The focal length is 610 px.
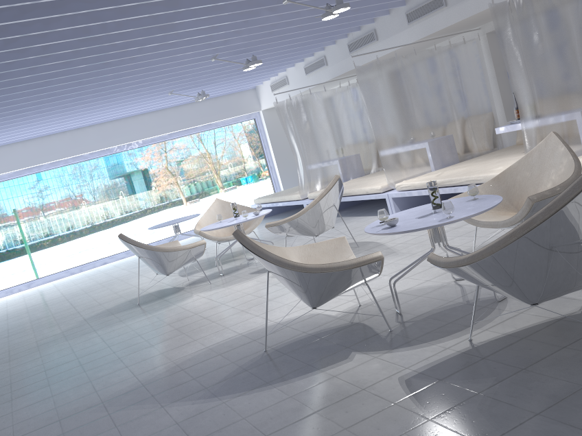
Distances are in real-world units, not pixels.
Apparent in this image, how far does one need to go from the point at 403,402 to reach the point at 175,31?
13.9 ft

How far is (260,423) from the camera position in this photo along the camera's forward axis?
2.71m

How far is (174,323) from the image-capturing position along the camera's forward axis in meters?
4.99

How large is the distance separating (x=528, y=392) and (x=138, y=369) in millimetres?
2532

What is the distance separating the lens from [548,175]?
4.27m

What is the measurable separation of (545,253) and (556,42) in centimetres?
370

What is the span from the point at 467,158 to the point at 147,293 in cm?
434

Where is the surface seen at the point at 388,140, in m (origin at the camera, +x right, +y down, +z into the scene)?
(1.17, -0.93, 7.35)

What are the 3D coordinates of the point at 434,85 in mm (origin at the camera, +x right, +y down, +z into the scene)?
(1786, -1660, 7644)

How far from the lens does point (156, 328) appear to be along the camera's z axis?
5.02 meters

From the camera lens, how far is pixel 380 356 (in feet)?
10.2

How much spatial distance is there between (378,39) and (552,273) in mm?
6275

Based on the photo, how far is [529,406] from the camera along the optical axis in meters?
2.26

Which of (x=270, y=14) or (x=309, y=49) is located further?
(x=309, y=49)

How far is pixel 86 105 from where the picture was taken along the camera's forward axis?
8.58 m

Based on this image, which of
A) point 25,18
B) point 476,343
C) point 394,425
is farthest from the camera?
point 25,18

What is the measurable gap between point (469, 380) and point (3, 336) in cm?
552

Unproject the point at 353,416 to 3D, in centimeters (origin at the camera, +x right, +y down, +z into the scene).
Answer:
(26, 82, 254)

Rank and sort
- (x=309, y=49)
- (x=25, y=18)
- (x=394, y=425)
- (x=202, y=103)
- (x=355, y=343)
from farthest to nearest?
(x=202, y=103) > (x=309, y=49) > (x=25, y=18) > (x=355, y=343) > (x=394, y=425)

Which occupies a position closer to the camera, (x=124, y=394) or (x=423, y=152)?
(x=124, y=394)

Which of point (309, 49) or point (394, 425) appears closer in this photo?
point (394, 425)

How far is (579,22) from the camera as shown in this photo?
18.6 feet

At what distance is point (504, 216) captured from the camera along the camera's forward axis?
4.31 meters
